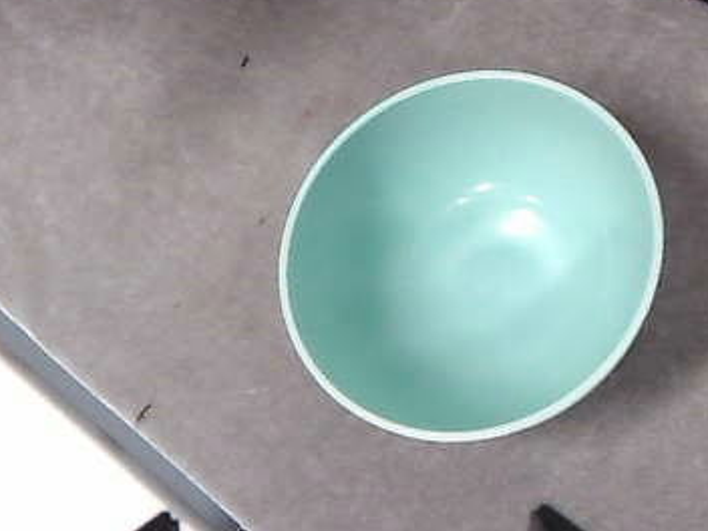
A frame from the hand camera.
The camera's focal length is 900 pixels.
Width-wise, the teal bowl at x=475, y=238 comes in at twelve centimetres.
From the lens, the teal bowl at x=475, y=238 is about thirty-three centimetres away.
